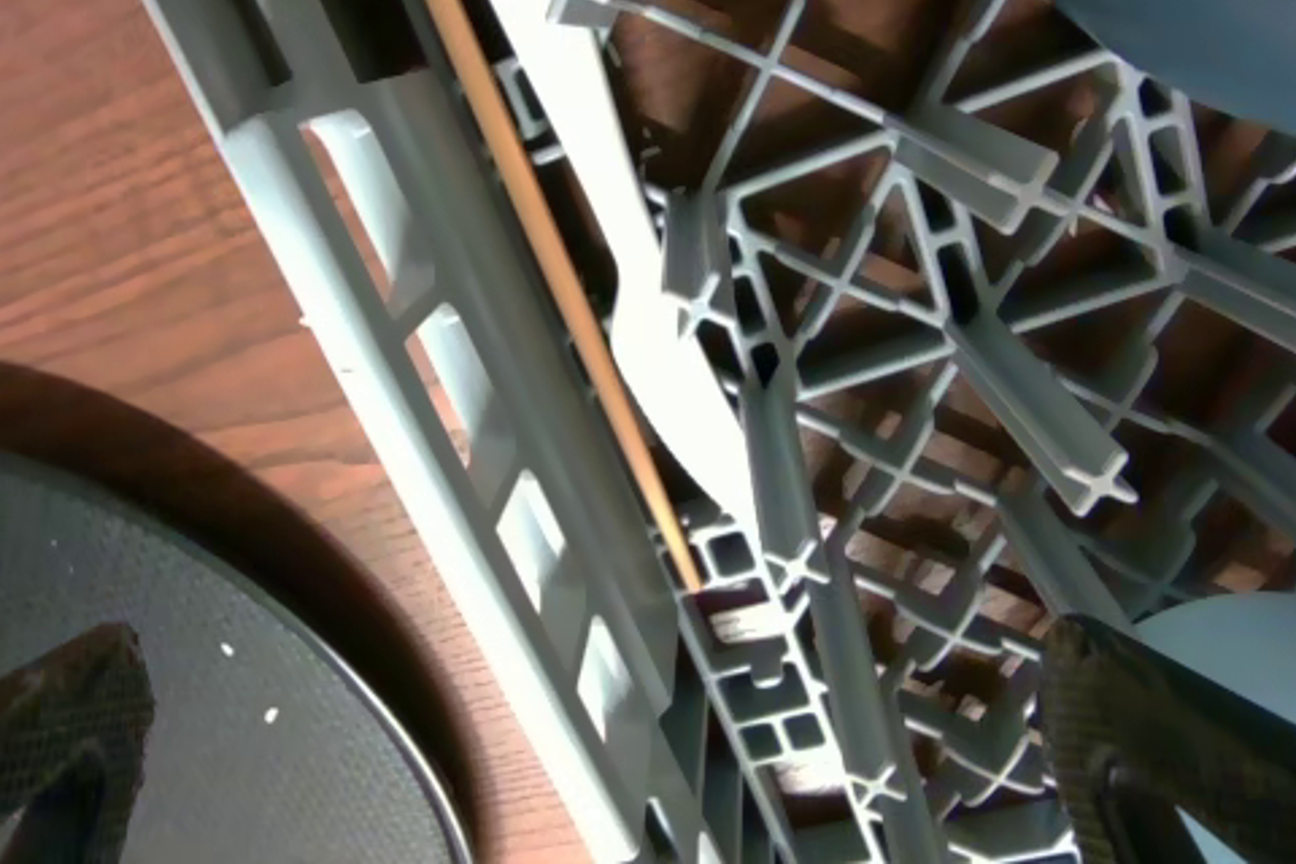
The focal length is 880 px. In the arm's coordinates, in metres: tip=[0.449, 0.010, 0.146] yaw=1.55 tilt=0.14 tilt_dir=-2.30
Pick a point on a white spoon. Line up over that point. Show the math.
White spoon: pixel (662, 357)
Where the gripper would land: (650, 347)
Offset right in the picture ≈ 0.003 m
Offset up in the picture ≈ -0.003 m
Picture right, in the arm's axes = (cos(yaw), sin(yaw)) = (cos(1.55), sin(1.55)) = (0.021, 1.000)
Picture up, in the arm's axes = (-sin(yaw), cos(yaw)) = (-1.000, 0.021)
Move = offset right × picture right + offset up × picture up = 0.003 × (0.021, 1.000) + (-0.003) × (-1.000, 0.021) = (0.003, 0.003) m
New position = tip + move = (0.449, 0.010) + (0.003, 0.003) = (0.452, 0.013) m
Length of the move = √(0.003² + 0.003²) = 0.004 m
Lined up to begin with (within 0.02 m)? 0.004 < 0.02, so yes
